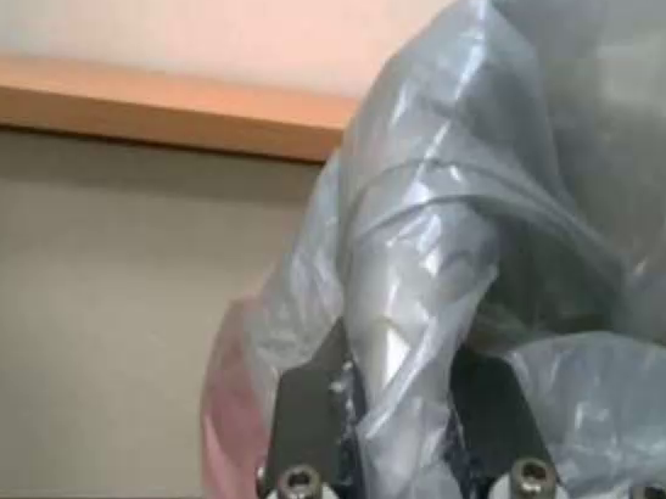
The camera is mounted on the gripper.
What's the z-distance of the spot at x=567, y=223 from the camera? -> About 0.162 metres.
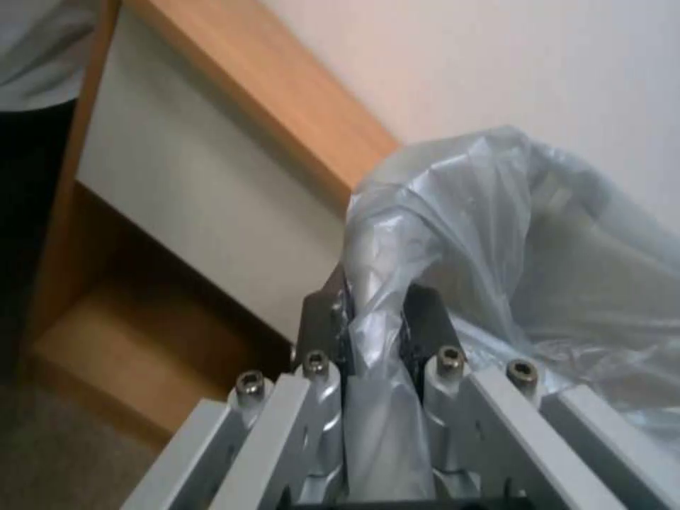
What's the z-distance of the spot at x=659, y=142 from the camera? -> About 0.607 metres.
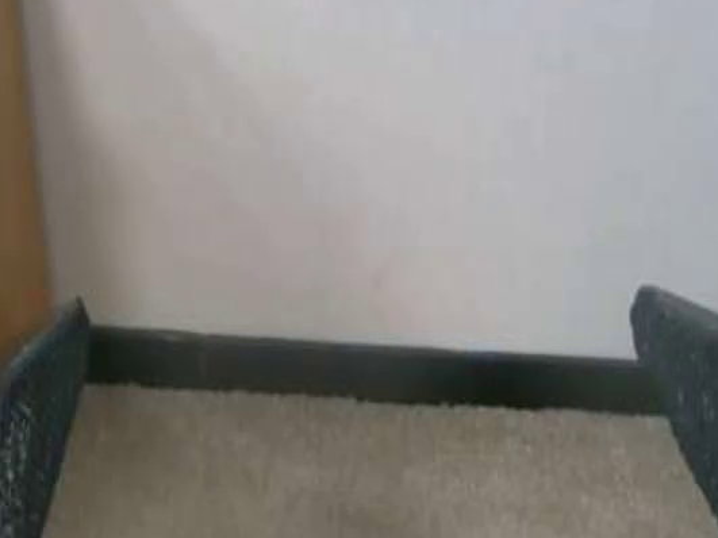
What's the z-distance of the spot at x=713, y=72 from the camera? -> About 0.637 metres.
